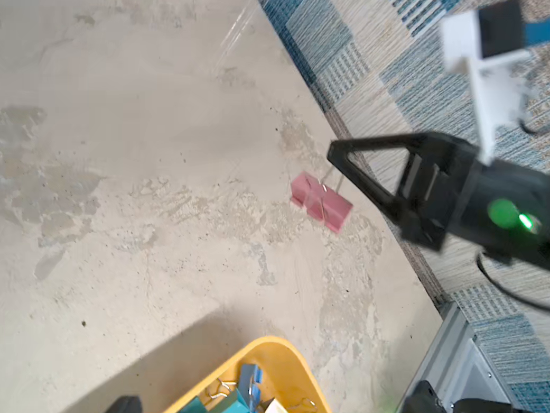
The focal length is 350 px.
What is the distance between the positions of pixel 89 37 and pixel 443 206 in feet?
1.476

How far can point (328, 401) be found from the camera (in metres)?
0.443

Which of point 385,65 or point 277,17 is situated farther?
point 277,17

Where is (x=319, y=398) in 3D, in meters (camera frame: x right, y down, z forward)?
(0.046, 0.187, 0.365)

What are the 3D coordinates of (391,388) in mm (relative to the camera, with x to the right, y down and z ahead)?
(169, 247, 509)

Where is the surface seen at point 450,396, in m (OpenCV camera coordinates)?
(0.286, 0.290, 0.573)

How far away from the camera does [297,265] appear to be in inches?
19.71

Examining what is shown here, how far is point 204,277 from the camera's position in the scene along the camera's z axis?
0.410 meters

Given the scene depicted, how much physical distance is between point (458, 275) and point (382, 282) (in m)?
0.193

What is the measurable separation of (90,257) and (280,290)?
229mm

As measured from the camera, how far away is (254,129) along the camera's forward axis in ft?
1.834

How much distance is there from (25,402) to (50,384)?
1.9cm

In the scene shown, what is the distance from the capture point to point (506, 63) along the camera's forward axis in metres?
0.224

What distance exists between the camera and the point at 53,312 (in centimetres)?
31.2

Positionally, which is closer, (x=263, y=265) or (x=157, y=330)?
(x=157, y=330)

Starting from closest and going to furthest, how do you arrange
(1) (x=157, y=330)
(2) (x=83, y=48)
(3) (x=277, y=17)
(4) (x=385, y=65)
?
1. (1) (x=157, y=330)
2. (2) (x=83, y=48)
3. (4) (x=385, y=65)
4. (3) (x=277, y=17)

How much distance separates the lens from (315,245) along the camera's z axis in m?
0.537

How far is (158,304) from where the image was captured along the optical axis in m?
0.368

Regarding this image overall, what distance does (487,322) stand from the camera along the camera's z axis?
67.1 centimetres

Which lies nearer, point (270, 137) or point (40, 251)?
point (40, 251)

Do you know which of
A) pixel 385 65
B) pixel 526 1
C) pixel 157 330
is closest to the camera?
pixel 157 330

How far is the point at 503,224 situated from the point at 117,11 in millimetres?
520

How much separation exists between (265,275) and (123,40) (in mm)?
348
